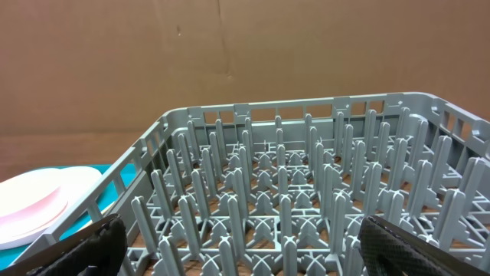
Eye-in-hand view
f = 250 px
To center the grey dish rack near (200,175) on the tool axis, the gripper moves 5.6 cm left and 10.8 cm down.
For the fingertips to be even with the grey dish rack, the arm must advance 19.9 cm.
